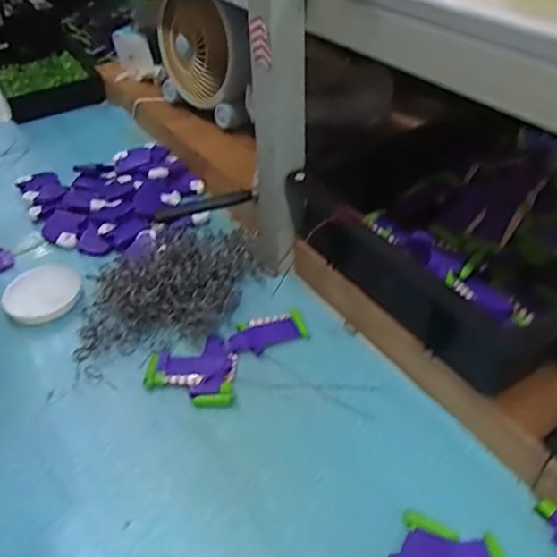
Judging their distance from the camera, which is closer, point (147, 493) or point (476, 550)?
point (476, 550)

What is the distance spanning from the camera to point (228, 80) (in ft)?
2.71

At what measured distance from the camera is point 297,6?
1.645ft

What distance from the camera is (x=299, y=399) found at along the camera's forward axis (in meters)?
0.57

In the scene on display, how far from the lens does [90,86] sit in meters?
1.18

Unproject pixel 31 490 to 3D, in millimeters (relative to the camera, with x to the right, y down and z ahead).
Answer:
(-223, 189, 510)

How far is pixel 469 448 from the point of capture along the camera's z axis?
1.724 feet

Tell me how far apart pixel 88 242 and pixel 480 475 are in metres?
0.56

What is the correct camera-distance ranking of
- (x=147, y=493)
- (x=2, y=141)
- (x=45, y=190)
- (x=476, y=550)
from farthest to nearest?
(x=2, y=141), (x=45, y=190), (x=147, y=493), (x=476, y=550)

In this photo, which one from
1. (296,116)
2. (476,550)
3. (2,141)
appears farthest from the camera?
(2,141)

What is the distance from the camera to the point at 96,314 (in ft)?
2.12

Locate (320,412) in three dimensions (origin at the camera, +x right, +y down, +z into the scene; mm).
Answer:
(41, 132, 562)

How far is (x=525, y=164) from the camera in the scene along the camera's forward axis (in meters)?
0.68

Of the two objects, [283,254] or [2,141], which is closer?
[283,254]

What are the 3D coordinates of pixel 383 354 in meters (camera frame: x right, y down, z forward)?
(0.114, 0.081, 0.611)

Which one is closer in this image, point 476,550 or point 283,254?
point 476,550

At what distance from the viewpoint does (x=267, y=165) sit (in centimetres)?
61.2

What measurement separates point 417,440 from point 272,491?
0.466 ft

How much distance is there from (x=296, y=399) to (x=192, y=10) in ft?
2.01

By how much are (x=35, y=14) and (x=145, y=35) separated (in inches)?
13.24

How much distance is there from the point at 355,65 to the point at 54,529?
2.103ft

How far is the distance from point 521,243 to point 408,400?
204 mm

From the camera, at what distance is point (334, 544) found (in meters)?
0.47
